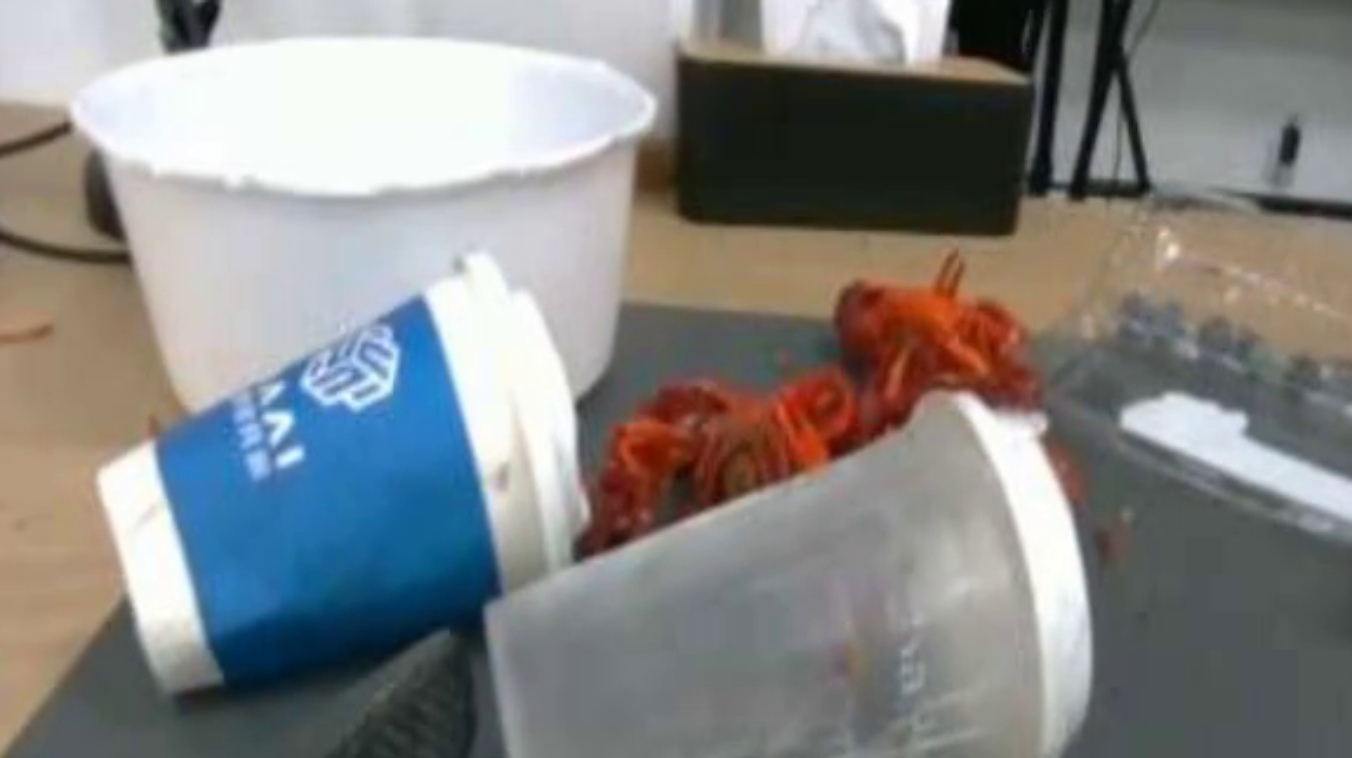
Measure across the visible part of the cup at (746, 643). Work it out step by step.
True size ≈ 14.6 cm
Edges: (496, 686), (1085, 585)
Apparent size = √((1085 − 496)² + (686 − 585)²) = 598 px
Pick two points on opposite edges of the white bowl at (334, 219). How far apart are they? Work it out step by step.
True size ≈ 18.8 cm
Edges: (126, 229), (629, 207)
Apparent size = √((629 − 126)² + (229 − 207)²) = 503 px
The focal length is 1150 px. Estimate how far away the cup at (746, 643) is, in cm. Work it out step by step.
Depth = focal length × true size ÷ apparent size = 1150 × 14.6 ÷ 598 = 28.1 cm
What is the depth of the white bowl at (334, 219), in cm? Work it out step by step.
Depth = focal length × true size ÷ apparent size = 1150 × 18.8 ÷ 503 = 43.0 cm
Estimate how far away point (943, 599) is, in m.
0.286
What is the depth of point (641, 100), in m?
0.518
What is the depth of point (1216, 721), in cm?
37.6
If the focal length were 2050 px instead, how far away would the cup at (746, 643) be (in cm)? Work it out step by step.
Depth = focal length × true size ÷ apparent size = 2050 × 14.6 ÷ 598 = 50.1 cm
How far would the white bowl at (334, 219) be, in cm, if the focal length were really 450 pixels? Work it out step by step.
Depth = focal length × true size ÷ apparent size = 450 × 18.8 ÷ 503 = 16.8 cm
